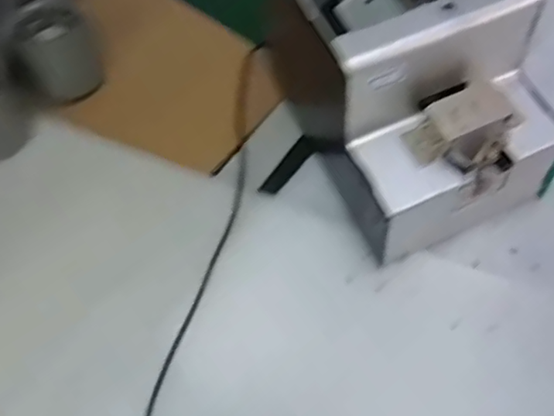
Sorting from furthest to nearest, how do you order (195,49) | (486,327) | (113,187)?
1. (195,49)
2. (113,187)
3. (486,327)

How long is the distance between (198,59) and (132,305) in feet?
0.685

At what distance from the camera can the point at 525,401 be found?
1.186 ft

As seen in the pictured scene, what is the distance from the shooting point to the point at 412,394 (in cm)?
38.1

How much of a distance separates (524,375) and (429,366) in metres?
0.055

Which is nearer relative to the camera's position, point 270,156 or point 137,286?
point 137,286

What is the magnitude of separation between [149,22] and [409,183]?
0.263m

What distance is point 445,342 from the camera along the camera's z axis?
38.1 cm

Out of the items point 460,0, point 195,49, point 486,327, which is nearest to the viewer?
point 460,0

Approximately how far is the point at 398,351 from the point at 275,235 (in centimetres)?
10.6

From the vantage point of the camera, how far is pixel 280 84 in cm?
47.7

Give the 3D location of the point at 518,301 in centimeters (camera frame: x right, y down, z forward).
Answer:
(14.9, 5.8, 37.9)

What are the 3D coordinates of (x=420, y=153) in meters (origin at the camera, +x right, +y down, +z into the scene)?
(0.085, -0.032, 0.363)

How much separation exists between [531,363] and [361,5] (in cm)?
23.7

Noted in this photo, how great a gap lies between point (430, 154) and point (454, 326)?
4.21 inches

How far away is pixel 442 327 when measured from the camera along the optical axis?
383 mm

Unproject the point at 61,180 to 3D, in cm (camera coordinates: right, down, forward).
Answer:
(-14.6, -2.0, 43.4)

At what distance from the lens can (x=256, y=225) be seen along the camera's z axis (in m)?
0.416

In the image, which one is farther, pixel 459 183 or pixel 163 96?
pixel 163 96

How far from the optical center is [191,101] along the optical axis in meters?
0.497

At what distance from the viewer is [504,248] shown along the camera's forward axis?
0.406 metres

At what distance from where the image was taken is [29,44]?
454mm

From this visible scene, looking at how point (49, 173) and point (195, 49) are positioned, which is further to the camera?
point (195, 49)
